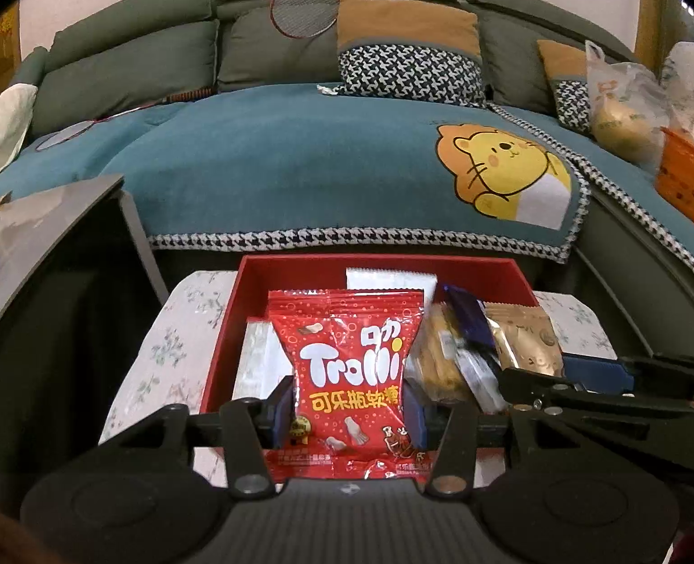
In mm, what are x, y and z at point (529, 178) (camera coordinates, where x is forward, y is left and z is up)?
(423, -265, 156)

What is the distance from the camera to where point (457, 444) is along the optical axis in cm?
7.2

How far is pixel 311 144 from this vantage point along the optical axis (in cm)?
41.1

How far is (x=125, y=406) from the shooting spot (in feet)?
0.880

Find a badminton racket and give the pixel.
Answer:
(301, 15)

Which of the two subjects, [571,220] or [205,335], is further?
[571,220]

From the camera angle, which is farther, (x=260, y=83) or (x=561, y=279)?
(x=260, y=83)

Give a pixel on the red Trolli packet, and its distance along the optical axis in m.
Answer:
(346, 382), 0.144 m

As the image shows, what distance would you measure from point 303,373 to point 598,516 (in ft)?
0.414

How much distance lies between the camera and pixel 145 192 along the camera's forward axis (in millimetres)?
407

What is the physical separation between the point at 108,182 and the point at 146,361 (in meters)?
0.236

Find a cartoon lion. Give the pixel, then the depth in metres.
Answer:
[505,174], 0.421 metres

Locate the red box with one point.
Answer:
[381,263]

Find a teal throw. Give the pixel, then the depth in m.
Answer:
[280, 174], 0.413 m

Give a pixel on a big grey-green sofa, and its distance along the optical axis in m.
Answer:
(136, 60), 0.756 m

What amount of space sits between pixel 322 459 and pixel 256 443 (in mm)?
66

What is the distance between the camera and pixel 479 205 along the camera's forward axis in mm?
446

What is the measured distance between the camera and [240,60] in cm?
81.5

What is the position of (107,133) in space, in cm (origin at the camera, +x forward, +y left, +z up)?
(54.2, 51.6, 33.3)

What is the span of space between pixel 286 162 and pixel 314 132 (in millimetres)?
57

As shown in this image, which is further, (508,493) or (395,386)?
(395,386)

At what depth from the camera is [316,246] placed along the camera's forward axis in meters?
0.461

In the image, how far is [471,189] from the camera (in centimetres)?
43.1
